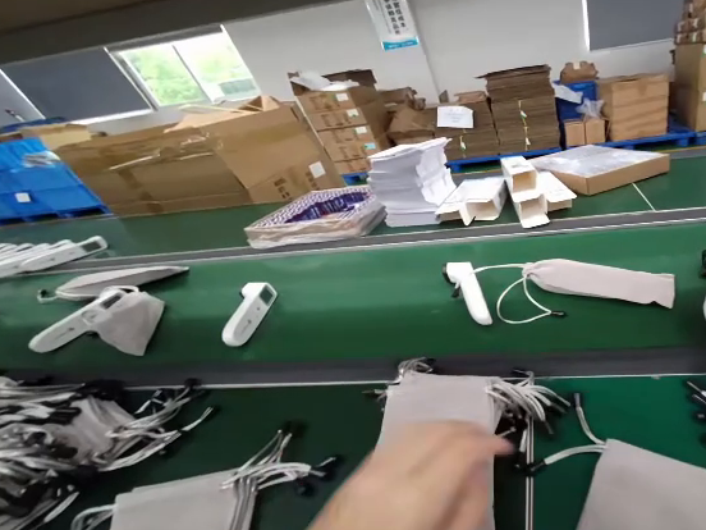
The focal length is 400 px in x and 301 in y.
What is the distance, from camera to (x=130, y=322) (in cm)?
69.7

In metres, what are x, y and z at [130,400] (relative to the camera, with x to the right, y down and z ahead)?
(-0.221, 0.191, 0.568)

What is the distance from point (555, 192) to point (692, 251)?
0.845 feet

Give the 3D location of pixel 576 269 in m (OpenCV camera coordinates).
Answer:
(0.268, 0.012, 0.440)

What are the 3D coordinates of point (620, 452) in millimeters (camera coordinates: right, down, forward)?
(183, 178, 253)

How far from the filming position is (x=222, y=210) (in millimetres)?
1406

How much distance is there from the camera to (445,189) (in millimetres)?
774

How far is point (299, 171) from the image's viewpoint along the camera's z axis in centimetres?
150.6

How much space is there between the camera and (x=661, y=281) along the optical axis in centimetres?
38.1

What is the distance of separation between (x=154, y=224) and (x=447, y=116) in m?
2.322

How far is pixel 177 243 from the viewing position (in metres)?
1.482

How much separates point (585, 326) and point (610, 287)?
0.068 meters

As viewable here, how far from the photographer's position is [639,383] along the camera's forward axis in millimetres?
295

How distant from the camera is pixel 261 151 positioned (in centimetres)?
134.9

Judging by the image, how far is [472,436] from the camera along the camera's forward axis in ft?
0.680
